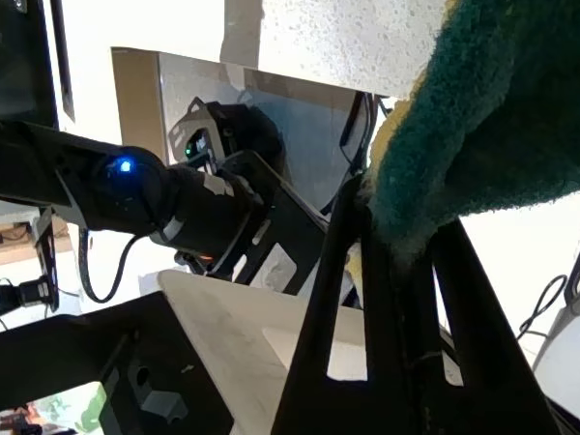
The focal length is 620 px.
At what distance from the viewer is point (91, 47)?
1271 mm

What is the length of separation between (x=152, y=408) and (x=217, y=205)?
0.381 m

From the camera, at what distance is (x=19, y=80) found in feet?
4.553

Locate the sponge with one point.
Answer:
[553,53]

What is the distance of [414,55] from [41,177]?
0.334 metres

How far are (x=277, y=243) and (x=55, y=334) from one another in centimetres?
35.6

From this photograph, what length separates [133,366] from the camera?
287mm

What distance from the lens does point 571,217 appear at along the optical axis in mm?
1318

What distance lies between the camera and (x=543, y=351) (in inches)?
43.72

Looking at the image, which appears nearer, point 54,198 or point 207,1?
point 54,198

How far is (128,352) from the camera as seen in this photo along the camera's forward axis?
0.303 m

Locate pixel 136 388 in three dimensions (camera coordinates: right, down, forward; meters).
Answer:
(-0.068, 0.076, 0.281)

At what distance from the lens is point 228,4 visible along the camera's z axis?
0.626 m

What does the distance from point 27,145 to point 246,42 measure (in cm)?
22.0

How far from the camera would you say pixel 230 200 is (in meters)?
0.653

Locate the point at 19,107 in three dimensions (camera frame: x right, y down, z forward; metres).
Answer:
(-0.597, -0.244, 1.415)

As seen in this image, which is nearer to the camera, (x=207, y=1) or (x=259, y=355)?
(x=259, y=355)
